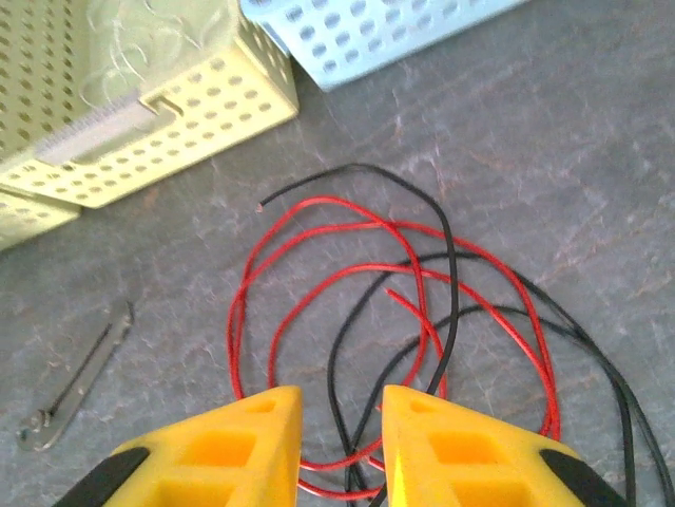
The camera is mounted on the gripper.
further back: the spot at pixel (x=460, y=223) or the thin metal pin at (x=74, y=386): the thin metal pin at (x=74, y=386)
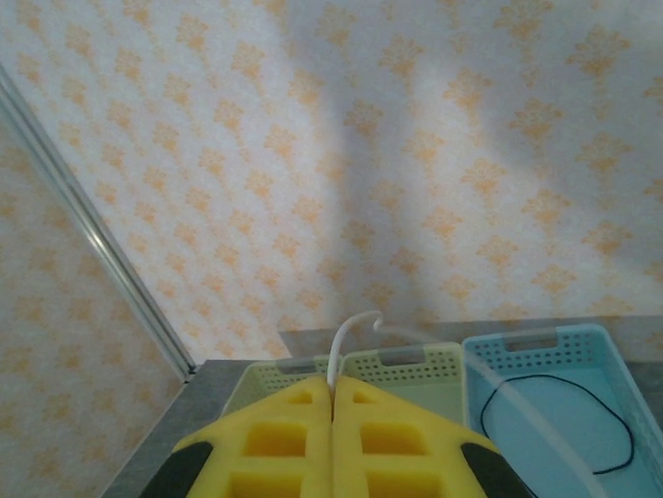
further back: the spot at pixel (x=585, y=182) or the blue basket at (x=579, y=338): the blue basket at (x=579, y=338)
